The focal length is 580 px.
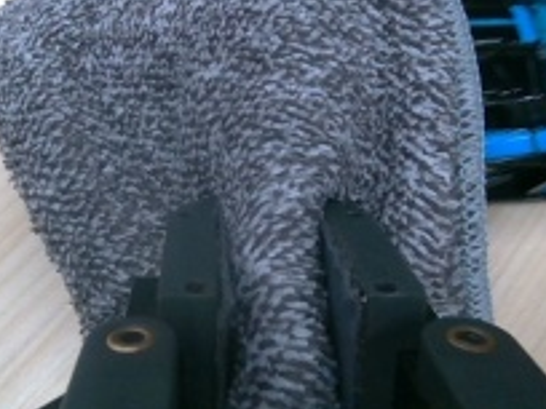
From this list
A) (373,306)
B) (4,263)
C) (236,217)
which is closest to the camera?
(373,306)

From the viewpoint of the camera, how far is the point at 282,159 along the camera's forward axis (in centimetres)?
9.6

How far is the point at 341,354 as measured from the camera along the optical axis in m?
0.08

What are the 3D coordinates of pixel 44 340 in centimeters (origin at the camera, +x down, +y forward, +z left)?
(3.6, 14.6, 6.0)

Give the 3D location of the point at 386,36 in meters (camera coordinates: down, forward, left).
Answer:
(-0.028, 0.101, -0.019)

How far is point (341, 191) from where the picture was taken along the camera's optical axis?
0.10 m

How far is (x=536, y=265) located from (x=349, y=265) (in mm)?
98

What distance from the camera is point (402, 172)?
97mm

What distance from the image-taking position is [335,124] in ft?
0.32

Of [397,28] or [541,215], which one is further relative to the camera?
[541,215]

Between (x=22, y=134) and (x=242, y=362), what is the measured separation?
0.07 meters

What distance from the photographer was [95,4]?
0.12 m

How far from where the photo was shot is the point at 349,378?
76 millimetres

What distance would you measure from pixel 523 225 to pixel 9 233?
0.14m

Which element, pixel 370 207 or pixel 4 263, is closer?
pixel 370 207

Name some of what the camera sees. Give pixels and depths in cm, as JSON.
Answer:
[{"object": "grey terry cloth", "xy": [244, 92], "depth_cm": 10.0}]

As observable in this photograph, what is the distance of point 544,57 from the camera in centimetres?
15.5

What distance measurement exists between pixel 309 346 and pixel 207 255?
0.060 feet
